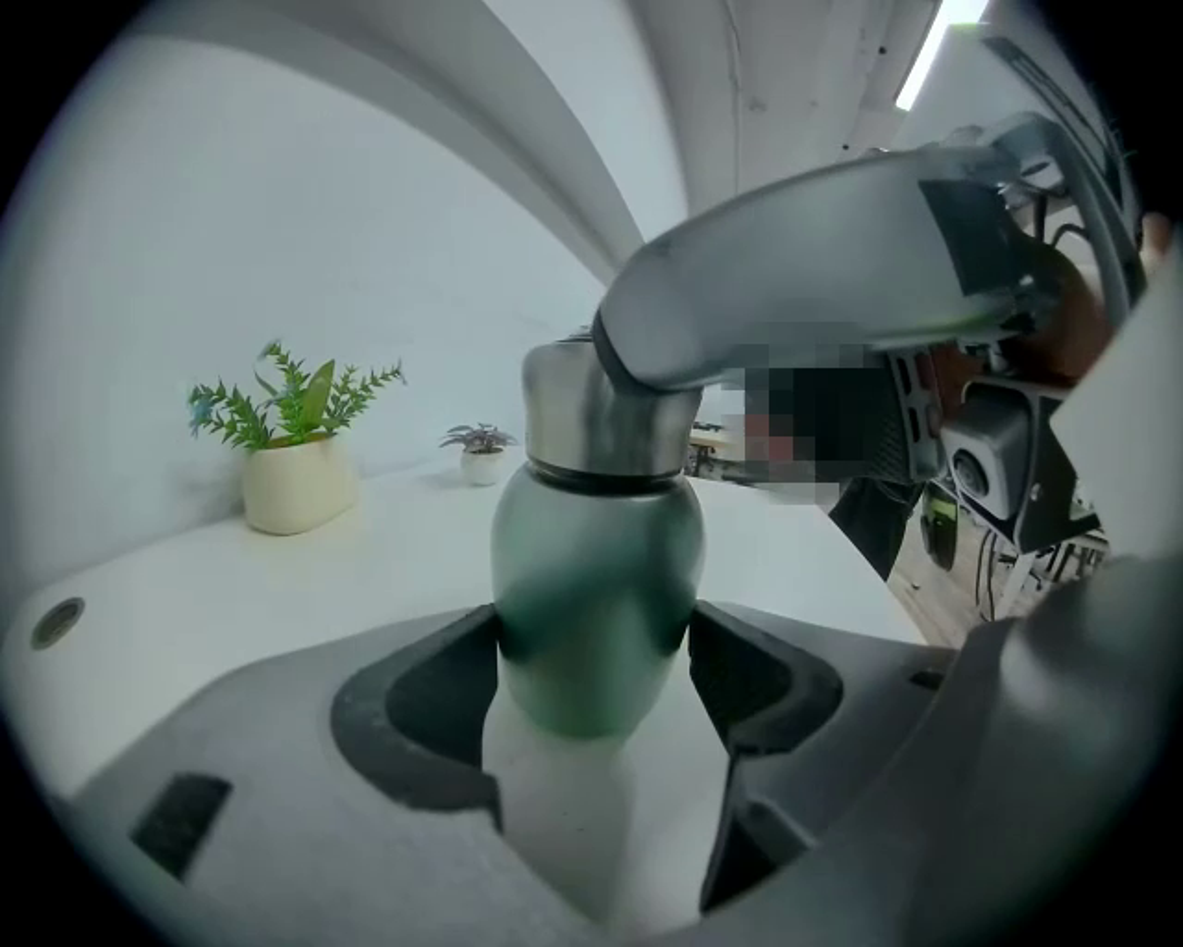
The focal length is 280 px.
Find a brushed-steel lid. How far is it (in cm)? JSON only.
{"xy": [585, 426], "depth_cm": 6.0}
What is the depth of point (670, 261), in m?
0.033
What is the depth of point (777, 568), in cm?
20.8
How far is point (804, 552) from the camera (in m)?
0.235
